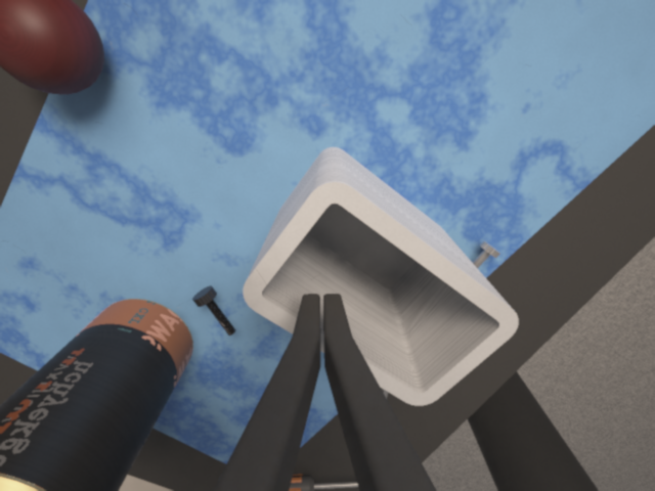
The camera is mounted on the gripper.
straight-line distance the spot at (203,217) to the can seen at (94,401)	10.6 cm
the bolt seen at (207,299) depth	21.4 cm
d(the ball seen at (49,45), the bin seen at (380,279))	19.5 cm
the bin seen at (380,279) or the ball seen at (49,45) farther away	the bin
